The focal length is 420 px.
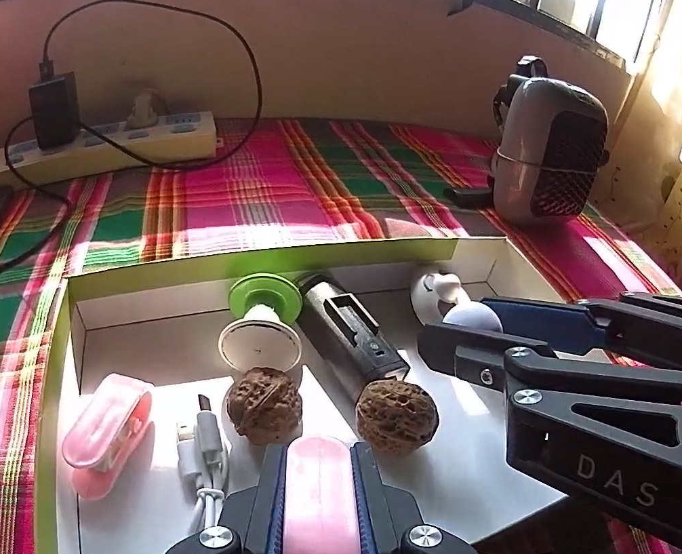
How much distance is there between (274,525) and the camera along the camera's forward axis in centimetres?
7.6

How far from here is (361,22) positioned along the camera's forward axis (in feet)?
1.407

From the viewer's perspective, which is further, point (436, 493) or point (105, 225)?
point (105, 225)

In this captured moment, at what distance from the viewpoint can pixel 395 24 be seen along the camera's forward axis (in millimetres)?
438

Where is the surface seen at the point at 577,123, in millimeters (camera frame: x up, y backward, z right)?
(134, -288, 192)

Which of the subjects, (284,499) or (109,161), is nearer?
(284,499)

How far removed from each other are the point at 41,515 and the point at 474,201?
1.216ft

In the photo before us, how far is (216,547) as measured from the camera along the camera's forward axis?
0.065 metres

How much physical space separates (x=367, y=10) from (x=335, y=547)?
51.0 centimetres

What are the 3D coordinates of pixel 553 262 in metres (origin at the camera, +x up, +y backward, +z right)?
(0.017, -0.310, 0.173)

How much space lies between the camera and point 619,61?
0.538m

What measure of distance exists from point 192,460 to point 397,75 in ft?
1.627

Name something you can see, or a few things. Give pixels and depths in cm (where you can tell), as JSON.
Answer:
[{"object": "black cylinder", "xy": [351, 338], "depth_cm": 17.5}, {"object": "power strip", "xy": [92, 151], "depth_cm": 31.1}, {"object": "white USB cable", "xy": [204, 453]}, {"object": "pink clip case", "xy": [106, 432], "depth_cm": 11.7}]

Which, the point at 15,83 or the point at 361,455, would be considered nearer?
the point at 361,455

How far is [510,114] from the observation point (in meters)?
0.302

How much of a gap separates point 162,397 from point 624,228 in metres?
0.788

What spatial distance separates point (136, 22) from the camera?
353mm

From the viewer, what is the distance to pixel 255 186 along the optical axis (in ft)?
1.040
